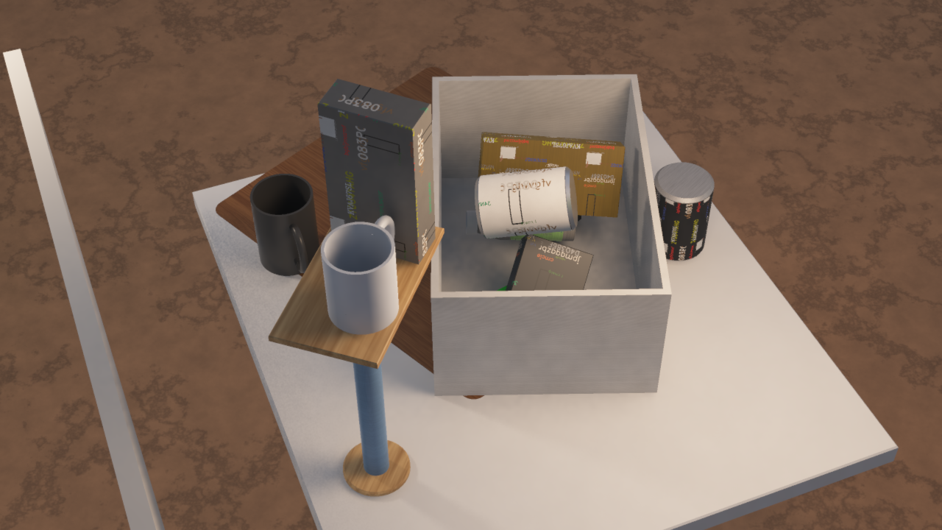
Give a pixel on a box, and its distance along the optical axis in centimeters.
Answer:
[548,266], 160.1 centimeters

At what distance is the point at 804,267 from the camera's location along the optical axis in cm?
294.1

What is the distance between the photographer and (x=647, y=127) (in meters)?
1.93

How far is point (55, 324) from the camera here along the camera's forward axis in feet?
9.31

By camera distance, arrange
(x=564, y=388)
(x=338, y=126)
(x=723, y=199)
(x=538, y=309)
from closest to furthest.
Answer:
1. (x=338, y=126)
2. (x=538, y=309)
3. (x=564, y=388)
4. (x=723, y=199)

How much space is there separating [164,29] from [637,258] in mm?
2185

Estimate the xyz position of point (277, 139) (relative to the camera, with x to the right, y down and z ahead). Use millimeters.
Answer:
(-458, -297, 3239)

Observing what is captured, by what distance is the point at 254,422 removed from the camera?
8.725 ft

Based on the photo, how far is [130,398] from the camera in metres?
2.70

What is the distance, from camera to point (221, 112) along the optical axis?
330.7 cm

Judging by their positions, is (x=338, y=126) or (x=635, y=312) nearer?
(x=338, y=126)

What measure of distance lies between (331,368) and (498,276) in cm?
24.9

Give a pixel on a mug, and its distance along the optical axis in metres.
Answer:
(362, 291), 1.213 metres

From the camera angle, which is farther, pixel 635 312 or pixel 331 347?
pixel 635 312

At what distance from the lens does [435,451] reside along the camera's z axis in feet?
5.06

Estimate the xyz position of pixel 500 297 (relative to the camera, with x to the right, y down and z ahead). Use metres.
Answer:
(0.031, 0.035, 1.476)

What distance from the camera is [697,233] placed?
171.3 cm

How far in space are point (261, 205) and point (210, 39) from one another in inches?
74.90

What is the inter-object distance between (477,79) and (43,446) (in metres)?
1.35
